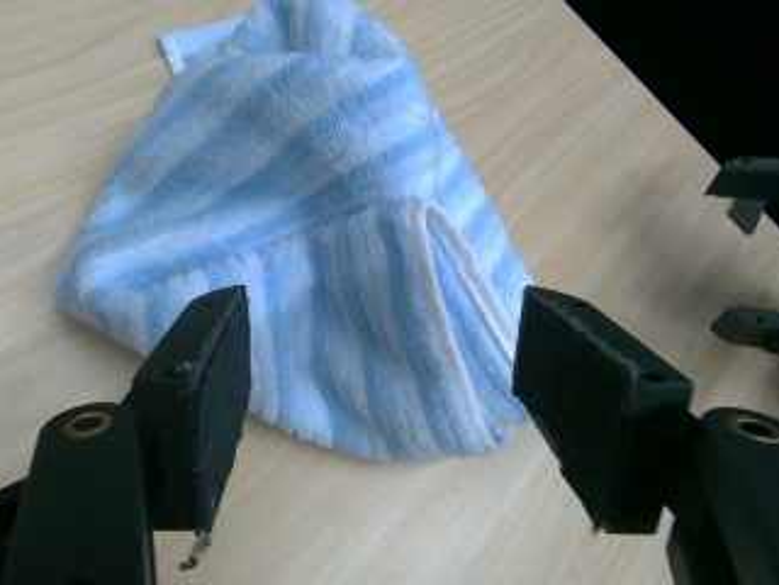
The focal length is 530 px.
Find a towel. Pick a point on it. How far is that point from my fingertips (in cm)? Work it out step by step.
Where the fingertips would meet: pixel (383, 327), depth: about 11.4 cm
Towel: pixel (293, 188), depth: about 17.7 cm
Forward = object depth - fingertip depth = 17.7 - 11.4 = 6.3 cm
Right of the fingertips: about -2.5 cm
Down from the fingertips: about -4.2 cm
Distance = sqrt(forward^2 + right^2 + down^2) = sqrt(6.3^2 + (-2.5)^2 + (-4.2)^2) = 8.0 cm
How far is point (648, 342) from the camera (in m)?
0.283
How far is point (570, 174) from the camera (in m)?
0.316
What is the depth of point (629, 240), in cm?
31.2
